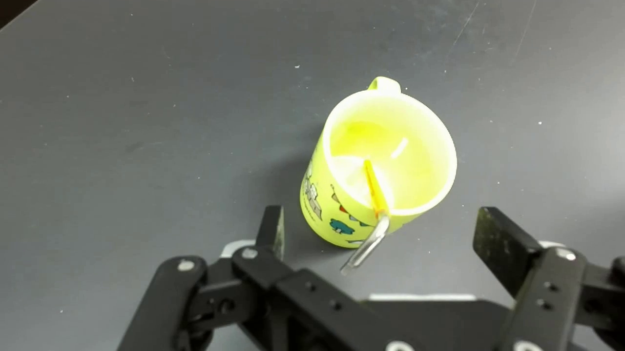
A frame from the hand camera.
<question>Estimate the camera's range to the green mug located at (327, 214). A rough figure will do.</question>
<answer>24 centimetres from the camera.</answer>
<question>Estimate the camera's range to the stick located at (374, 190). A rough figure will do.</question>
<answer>21 centimetres from the camera.</answer>
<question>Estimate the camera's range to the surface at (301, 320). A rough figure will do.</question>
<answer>9 centimetres from the camera.</answer>
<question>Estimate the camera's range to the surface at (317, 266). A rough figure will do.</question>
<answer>28 centimetres from the camera.</answer>
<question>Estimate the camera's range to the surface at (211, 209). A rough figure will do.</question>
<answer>28 centimetres from the camera.</answer>
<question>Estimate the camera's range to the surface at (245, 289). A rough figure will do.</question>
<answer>11 centimetres from the camera.</answer>
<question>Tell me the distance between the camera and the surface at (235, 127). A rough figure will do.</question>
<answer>About 32 centimetres from the camera.</answer>
